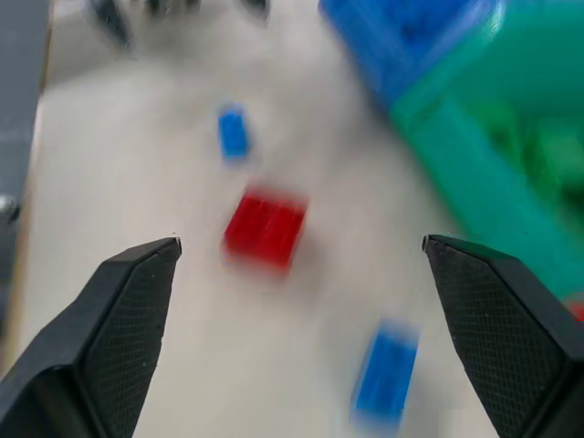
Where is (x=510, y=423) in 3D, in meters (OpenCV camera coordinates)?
(0.041, 0.038, 0.066)

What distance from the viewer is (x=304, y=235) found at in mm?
189

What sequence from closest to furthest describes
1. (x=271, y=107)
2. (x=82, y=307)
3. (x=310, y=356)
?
(x=82, y=307) < (x=310, y=356) < (x=271, y=107)

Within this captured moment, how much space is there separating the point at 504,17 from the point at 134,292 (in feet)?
0.61

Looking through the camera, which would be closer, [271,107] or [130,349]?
[130,349]

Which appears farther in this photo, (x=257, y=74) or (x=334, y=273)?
(x=257, y=74)

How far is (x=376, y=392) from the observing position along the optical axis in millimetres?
138

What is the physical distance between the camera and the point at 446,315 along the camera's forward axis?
0.09 metres

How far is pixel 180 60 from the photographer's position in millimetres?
279

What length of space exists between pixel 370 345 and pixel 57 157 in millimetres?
211

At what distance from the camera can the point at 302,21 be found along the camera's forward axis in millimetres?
316

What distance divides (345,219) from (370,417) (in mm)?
95

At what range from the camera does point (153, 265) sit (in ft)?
0.27

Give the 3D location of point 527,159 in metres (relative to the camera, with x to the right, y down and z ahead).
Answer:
(0.121, -0.029, 0.180)

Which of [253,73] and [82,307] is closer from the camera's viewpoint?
[82,307]

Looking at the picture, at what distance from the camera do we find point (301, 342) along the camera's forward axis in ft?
0.52

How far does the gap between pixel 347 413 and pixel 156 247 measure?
0.346ft

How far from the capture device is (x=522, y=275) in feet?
0.23

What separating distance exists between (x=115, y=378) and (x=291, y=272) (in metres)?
0.12

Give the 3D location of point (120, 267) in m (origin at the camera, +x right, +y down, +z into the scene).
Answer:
(-0.034, 0.010, 0.073)

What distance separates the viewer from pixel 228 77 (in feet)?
0.88

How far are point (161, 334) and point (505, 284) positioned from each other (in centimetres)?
7.6

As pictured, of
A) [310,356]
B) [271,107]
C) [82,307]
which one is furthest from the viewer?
[271,107]
